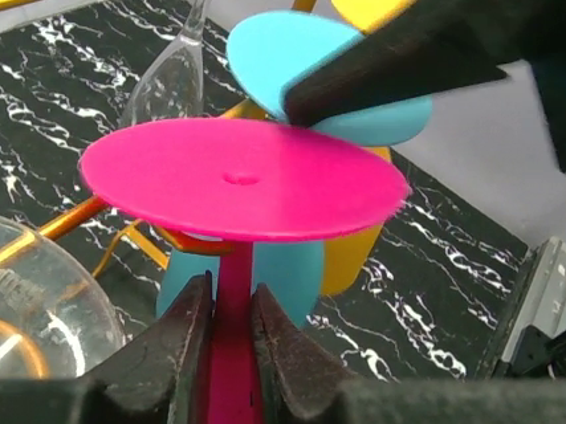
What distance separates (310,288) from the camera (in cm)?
23.6

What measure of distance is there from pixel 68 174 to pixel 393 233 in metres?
0.391

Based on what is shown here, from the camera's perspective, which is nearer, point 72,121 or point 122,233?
point 122,233

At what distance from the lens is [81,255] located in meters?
0.482

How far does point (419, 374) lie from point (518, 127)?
1.203 ft

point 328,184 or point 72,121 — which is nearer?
point 328,184

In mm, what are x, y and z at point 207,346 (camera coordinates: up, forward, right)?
(-31, 117, -17)

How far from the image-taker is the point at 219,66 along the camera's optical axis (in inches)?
29.94

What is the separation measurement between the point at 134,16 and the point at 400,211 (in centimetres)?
48.0

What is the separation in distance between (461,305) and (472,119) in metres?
0.265

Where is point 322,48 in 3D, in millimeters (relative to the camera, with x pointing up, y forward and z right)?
(60, 195, 14)

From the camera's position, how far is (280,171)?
126 mm

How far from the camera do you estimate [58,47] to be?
66.4cm

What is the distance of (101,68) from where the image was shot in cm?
66.6

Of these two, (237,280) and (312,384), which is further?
(237,280)

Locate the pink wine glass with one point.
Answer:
(244, 180)

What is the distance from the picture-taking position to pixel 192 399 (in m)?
0.086

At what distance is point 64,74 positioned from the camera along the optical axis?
63.3 cm
